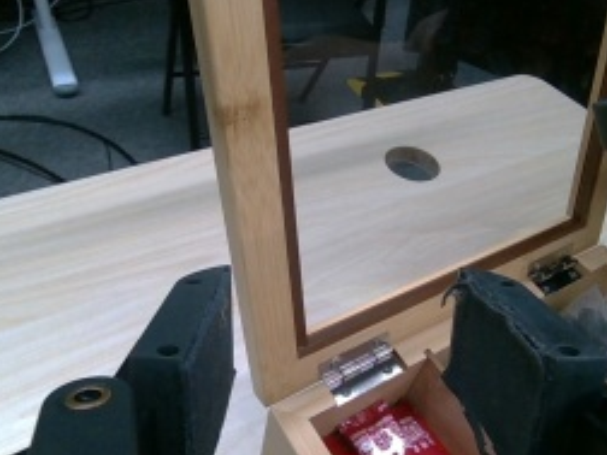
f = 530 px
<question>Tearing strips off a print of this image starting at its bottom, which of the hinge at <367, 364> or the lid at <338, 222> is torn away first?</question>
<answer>the hinge</answer>
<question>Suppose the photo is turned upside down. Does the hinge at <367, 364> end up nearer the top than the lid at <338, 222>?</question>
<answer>yes</answer>
